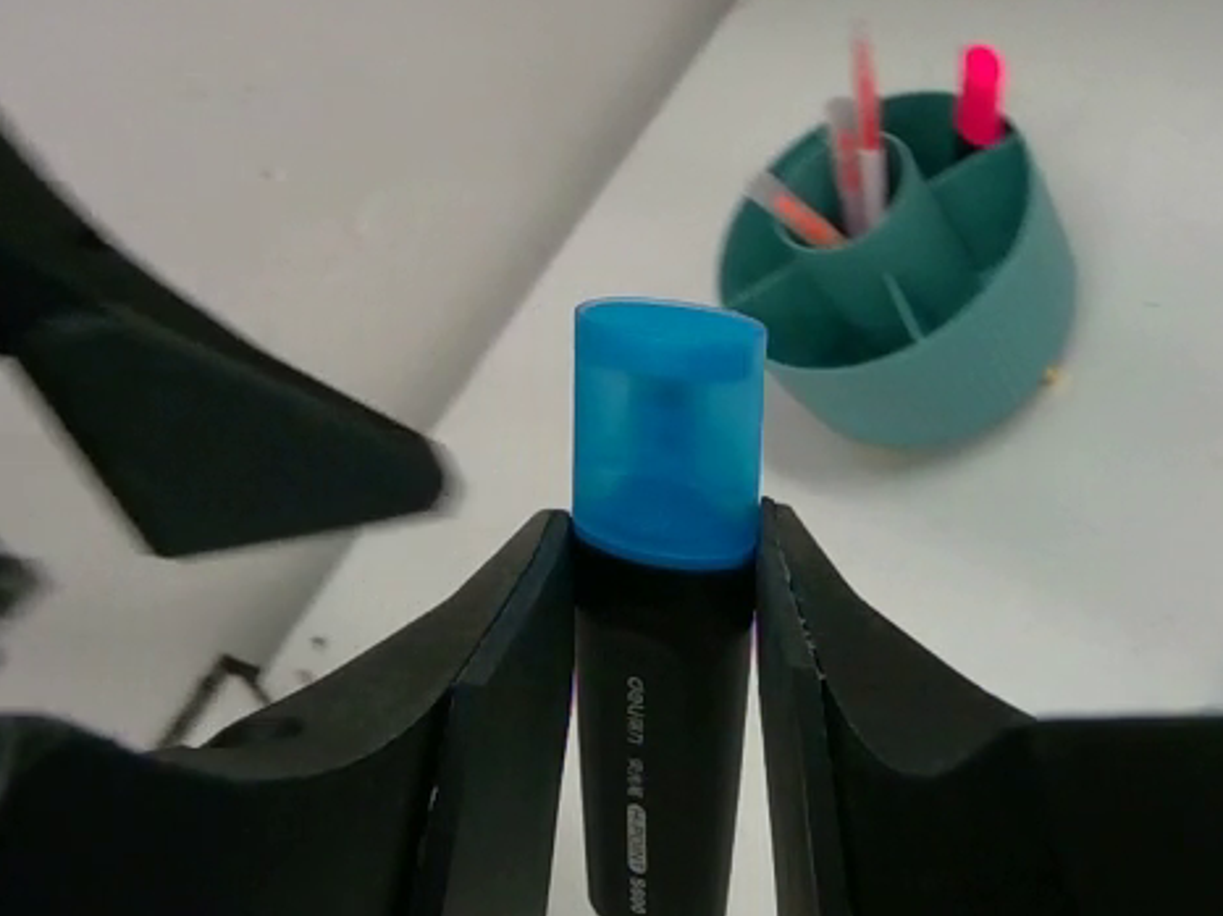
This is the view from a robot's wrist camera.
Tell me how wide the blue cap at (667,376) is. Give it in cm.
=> 2.4 cm.
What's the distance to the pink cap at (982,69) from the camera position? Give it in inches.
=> 16.2 in.
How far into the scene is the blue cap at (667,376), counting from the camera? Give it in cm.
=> 13.0 cm.
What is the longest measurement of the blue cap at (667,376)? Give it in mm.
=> 35 mm.
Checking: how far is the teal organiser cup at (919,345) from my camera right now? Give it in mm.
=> 406 mm.
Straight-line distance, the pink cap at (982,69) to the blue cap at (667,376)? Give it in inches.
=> 13.0 in.
